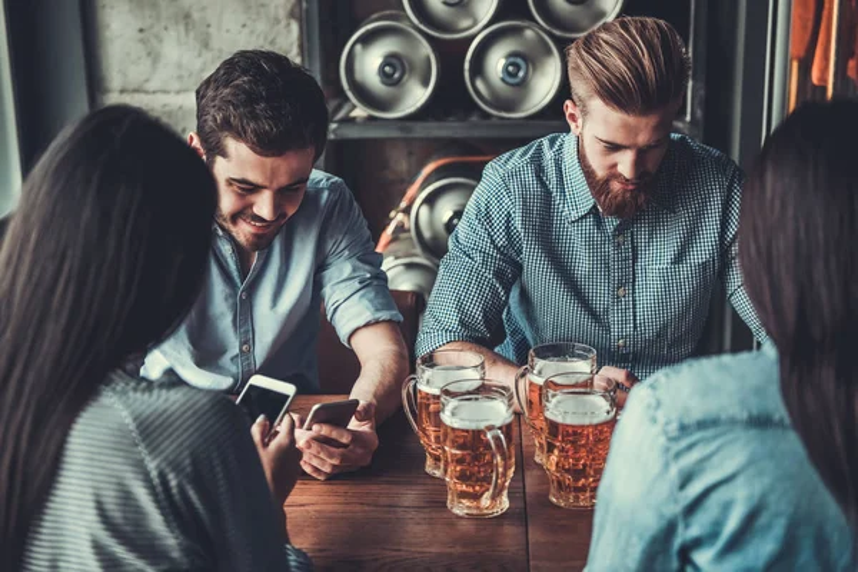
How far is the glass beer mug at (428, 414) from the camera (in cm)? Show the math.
Edges: (475, 352), (426, 473)
Real size ≈ 20.0 cm
Size in pixels = √((475 - 426)² + (473 - 352)²) = 131 px
Focal length ≈ 910 px
Distance = focal length × real size / size in pixels = 910 × 20.0 / 131 = 138.9 cm
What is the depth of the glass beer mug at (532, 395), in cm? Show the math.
Edges: (596, 352), (534, 459)
Real size ≈ 19.9 cm
Size in pixels = √((596 - 534)² + (459 - 352)²) = 124 px
Distance = focal length × real size / size in pixels = 910 × 19.9 / 124 = 146.0 cm
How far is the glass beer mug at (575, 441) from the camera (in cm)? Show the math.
Edges: (580, 373), (580, 508)
Real size ≈ 18.8 cm
Size in pixels = 508 - 373 = 135 px
Distance = focal length × real size / size in pixels = 910 × 18.8 / 135 = 126.7 cm
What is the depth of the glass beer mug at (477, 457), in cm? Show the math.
Edges: (478, 379), (477, 517)
Real size ≈ 19.1 cm
Size in pixels = √((478 - 477)² + (517 - 379)²) = 138 px
Distance = focal length × real size / size in pixels = 910 × 19.1 / 138 = 125.9 cm
